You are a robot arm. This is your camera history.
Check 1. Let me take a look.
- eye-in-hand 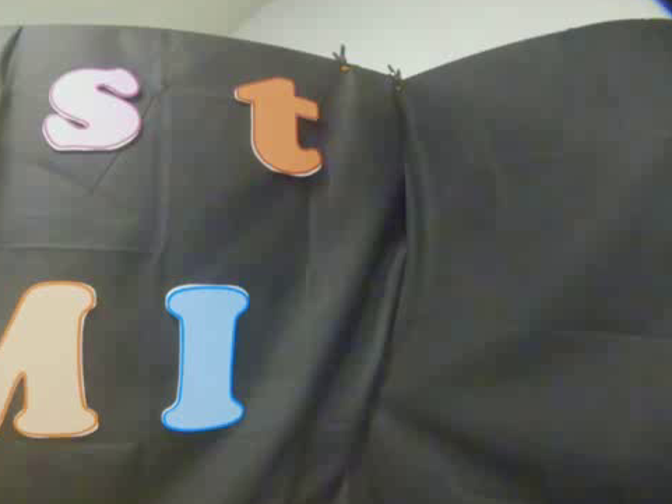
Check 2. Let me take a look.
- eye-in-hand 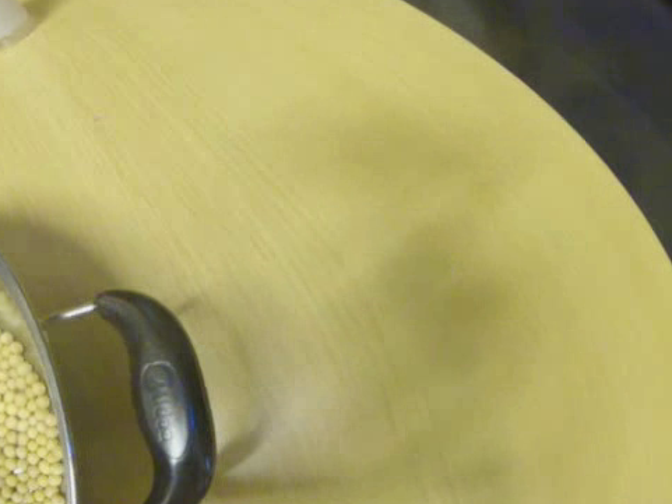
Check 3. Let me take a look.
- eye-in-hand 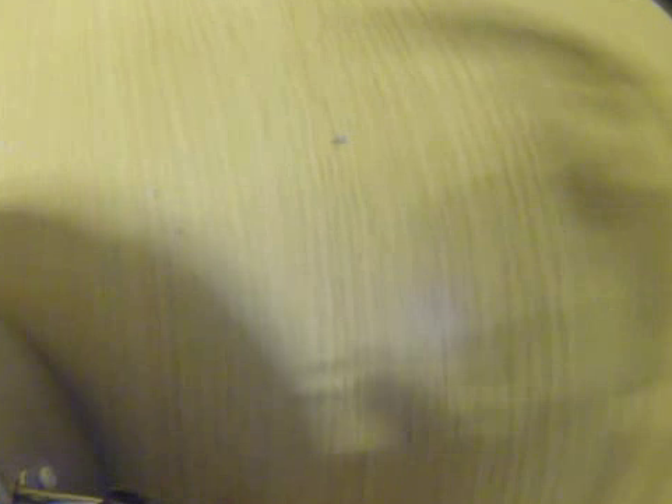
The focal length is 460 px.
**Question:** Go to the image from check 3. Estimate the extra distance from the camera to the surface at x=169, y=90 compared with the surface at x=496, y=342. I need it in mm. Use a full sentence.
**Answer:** Along the optical axis, the surface at x=169, y=90 is offset behind the surface at x=496, y=342 by 28 mm.

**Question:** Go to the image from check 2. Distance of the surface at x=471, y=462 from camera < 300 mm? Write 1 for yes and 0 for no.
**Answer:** 1

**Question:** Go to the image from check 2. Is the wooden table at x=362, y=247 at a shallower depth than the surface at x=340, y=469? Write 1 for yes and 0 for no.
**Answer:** 0

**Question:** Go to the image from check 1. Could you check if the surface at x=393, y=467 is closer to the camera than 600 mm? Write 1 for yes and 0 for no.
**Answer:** 0

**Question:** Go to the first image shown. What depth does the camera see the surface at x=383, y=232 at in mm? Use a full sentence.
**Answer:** The depth at the surface at x=383, y=232 is 1031 mm.

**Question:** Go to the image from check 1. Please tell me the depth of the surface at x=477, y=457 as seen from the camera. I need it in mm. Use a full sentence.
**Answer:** The distance between the lens and the surface at x=477, y=457 is 733 mm.

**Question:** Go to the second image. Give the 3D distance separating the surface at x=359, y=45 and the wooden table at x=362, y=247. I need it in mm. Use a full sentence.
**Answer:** Measured in 3D, the distance from the surface at x=359, y=45 to the wooden table at x=362, y=247 is 168 mm.

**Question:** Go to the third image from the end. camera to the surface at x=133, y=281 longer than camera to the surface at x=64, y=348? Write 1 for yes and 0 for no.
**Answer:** 1

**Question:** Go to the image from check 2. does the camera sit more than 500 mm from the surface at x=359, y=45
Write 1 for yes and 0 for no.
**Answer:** 0

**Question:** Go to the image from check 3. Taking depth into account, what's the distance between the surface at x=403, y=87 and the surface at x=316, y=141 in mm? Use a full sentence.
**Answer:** From the surface at x=403, y=87 to the surface at x=316, y=141 it is 38 mm.

